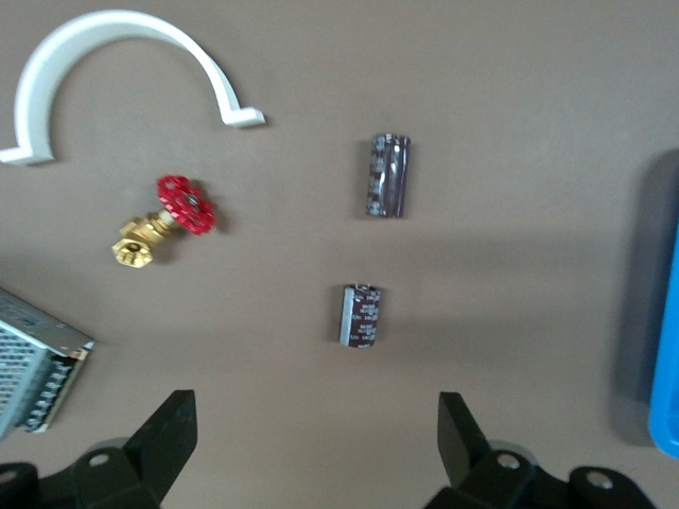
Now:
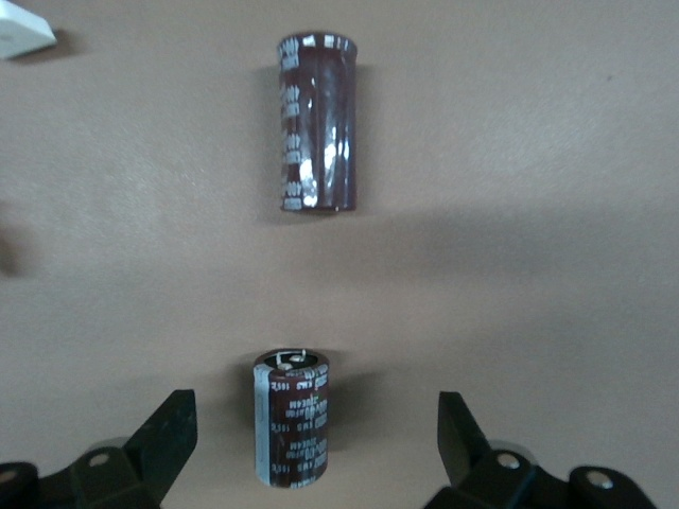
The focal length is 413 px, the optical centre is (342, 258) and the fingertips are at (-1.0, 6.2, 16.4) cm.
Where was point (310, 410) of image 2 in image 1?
[371, 310]
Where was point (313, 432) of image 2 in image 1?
[371, 321]
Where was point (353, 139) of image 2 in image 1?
[404, 184]
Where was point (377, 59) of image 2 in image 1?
[421, 141]
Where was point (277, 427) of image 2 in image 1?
[355, 317]
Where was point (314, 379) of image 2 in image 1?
[375, 296]
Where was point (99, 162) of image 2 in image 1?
[275, 180]
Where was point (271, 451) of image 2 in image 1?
[351, 328]
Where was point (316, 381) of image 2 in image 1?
[375, 297]
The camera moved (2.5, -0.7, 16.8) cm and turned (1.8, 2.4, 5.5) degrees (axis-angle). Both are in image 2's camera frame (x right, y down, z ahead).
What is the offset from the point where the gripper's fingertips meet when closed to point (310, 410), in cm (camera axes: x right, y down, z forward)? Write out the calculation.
Same point in image 1: (371, 310)
Lens distortion: small
Corrected for the turn = (371, 310) rotated by (-1.8, -2.4, -5.5) degrees = (359, 321)
Parallax in y = 321 - 410 = -89 px
Pixels from centre = 321 - 258 = 63 px
Depth = (focal length * move down - pixels from centre * move ahead) / parallax = (413 * (-0.7) - 63 * 16.8) / (-89) = (-289.1 - 1058.4) / (-89) = -1347.5 / (-89) = 15.1 cm
Right of the camera = (x - centre x) * depth / focal length = (310 - 342) * 15.1 / 413 = -1.2 cm
Down from the camera = (y - centre y) * depth / focal length = (410 - 258) * 15.1 / 413 = 5.6 cm
Offset = (right, down, depth) - fingertips = (-1.2, 5.6, 15.1) - (-1.0, 6.2, 16.4) = (-0.2, -0.6, -1.3) cm
Would the fingertips close on that exact spot? yes
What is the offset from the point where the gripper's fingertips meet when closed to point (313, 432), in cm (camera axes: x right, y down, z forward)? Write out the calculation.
Same point in image 1: (371, 321)
Lens distortion: small
Corrected for the turn = (371, 321) rotated by (-1.8, -2.4, -5.5) degrees = (360, 332)
Parallax in y = 332 - 432 = -100 px
Pixels from centre = 332 - 258 = 74 px
Depth = (focal length * move down - pixels from centre * move ahead) / parallax = (413 * (-0.7) - 74 * 16.8) / (-100) = (-289.1 - 1243.2) / (-100) = -1532.3 / (-100) = 15.3 cm
Right of the camera = (x - centre x) * depth / focal length = (313 - 342) * 15.3 / 413 = -1.1 cm
Down from the camera = (y - centre y) * depth / focal length = (432 - 258) * 15.3 / 413 = 6.4 cm
Offset = (right, down, depth) - fingertips = (-1.1, 6.4, 15.3) - (-1.0, 6.2, 16.4) = (-0.1, 0.2, -1.1) cm
Would the fingertips close on that exact spot? yes
